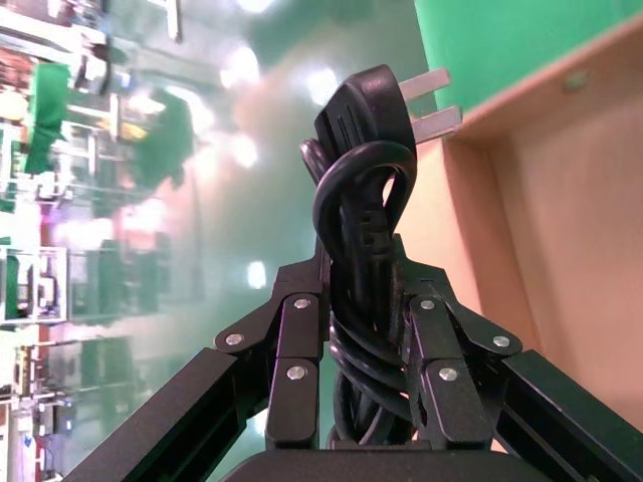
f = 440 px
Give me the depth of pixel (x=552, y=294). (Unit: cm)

Approximately 31.5cm.

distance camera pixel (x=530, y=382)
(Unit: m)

Approximately 0.094m.

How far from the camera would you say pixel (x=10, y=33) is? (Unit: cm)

Approximately 346.3cm.

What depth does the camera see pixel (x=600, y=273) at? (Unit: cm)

Approximately 29.1cm.

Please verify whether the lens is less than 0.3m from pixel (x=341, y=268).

Yes.

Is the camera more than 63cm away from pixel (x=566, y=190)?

No.

